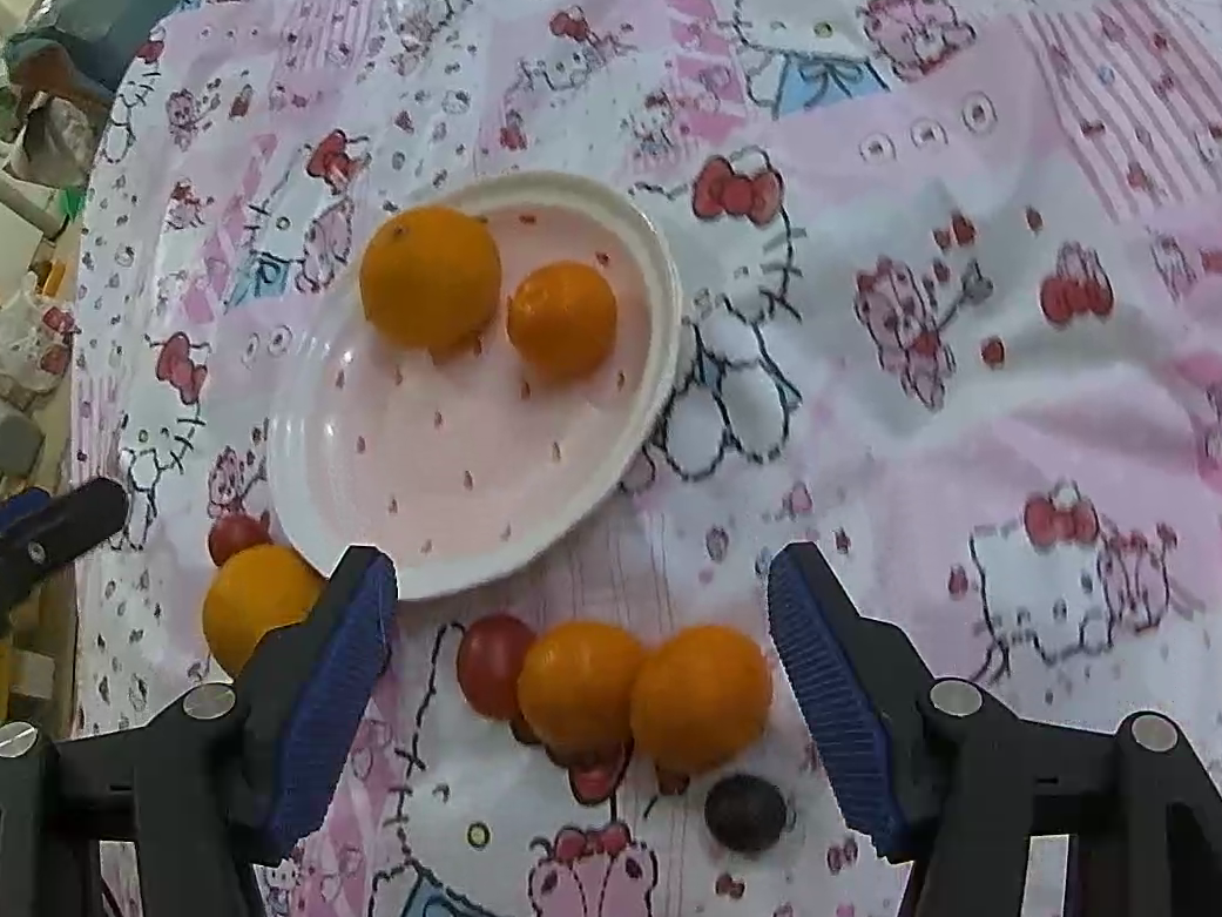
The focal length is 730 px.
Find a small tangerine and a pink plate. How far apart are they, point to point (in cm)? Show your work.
Small tangerine: pixel (561, 318), depth ≈ 26.8 cm
Pink plate: pixel (424, 521), depth ≈ 28.5 cm
Offset across the image ≈ 9.8 cm
Depth offset = 28.5 - 26.8 = 1.7 cm
Straight-line distance = √(offset across the image² + depth offset²) = √(9.8² + 1.7²) = 9.9 cm
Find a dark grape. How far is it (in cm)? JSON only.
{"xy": [743, 815], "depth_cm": 17.2}
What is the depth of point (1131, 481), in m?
0.172
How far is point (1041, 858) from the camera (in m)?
0.133
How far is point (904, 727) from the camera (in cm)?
7.0
